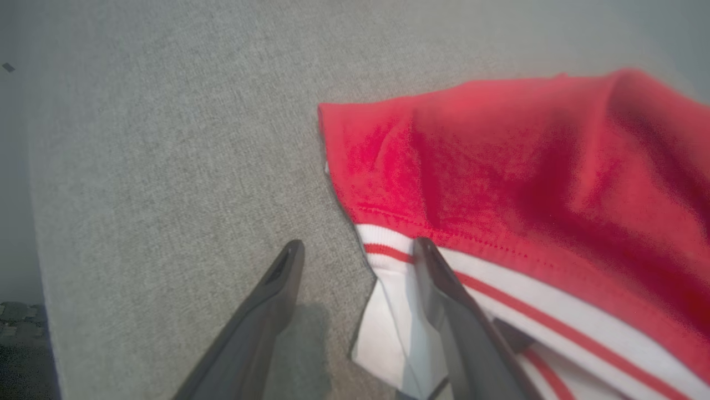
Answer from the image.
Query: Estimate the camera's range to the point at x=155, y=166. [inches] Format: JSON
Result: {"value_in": 4.5}
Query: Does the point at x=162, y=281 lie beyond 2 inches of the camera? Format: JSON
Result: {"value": true}
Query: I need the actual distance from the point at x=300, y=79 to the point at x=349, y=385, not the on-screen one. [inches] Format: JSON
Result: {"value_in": 5.1}
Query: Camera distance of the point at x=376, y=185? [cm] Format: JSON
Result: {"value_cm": 10.6}
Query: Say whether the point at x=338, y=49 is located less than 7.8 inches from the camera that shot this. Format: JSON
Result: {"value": true}
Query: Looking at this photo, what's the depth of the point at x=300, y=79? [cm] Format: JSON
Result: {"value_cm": 12.7}
